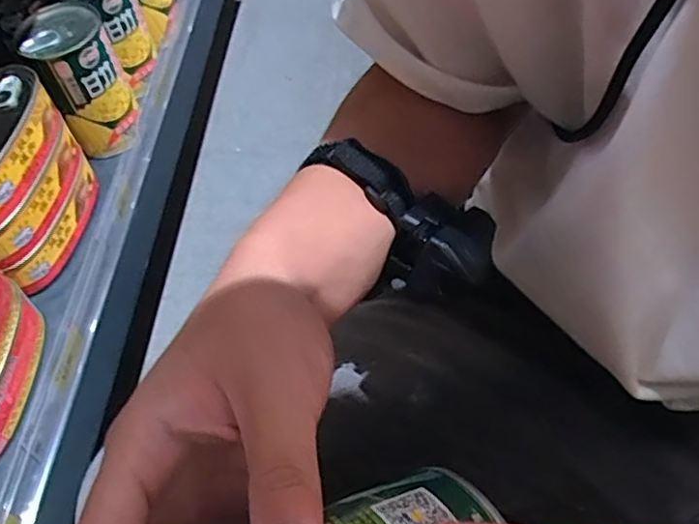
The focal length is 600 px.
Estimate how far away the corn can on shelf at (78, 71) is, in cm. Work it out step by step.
Endpoints: (35, 11), (127, 148)
Real size: about 14.8 cm
Size in pixels = sqrt((127 - 35)^2 + (148 - 11)^2) = 165 px
Distance = focal length * real size / size in pixels = 600 * 14.8 / 165 = 53.8 cm
